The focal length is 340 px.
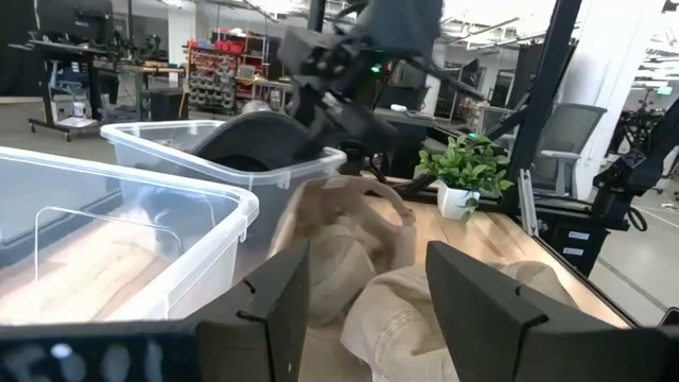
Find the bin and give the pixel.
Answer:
(229, 159)

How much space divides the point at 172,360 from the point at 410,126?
1.105 meters

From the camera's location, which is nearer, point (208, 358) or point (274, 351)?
point (208, 358)

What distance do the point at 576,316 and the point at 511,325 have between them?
11mm

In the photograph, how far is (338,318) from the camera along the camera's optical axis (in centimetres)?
34.6

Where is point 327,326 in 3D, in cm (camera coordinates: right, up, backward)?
(-1.5, -13.2, -34.5)

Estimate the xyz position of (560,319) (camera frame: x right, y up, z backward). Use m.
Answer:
(0.039, -0.022, -0.061)

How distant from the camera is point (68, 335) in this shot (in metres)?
0.035

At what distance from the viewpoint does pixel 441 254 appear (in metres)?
0.095

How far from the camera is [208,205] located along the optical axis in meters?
0.283

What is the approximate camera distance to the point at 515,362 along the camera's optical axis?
6.4 centimetres

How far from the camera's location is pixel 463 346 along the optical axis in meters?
0.084

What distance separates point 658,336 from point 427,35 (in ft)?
0.947

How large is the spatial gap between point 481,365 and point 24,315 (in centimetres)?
37.1

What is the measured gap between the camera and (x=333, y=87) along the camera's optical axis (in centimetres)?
34.6

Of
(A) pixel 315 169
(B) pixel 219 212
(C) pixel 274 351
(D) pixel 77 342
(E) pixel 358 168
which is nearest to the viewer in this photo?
(D) pixel 77 342

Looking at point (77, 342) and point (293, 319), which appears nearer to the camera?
point (77, 342)

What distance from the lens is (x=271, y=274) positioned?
78 mm

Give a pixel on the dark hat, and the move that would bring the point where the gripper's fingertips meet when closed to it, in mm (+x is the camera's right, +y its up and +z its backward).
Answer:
(260, 134), offset (-112, 94, -318)
